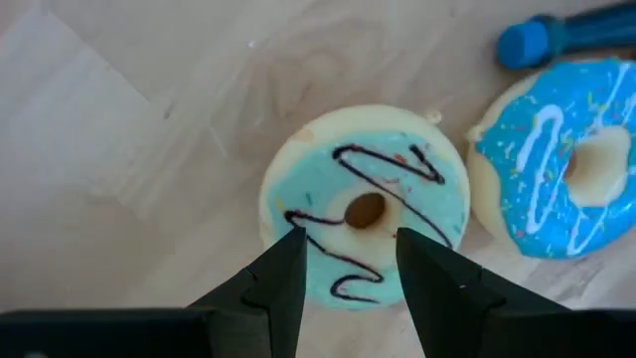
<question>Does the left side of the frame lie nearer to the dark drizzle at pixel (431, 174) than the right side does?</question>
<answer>no</answer>
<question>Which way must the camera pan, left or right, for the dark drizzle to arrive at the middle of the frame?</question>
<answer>right</answer>
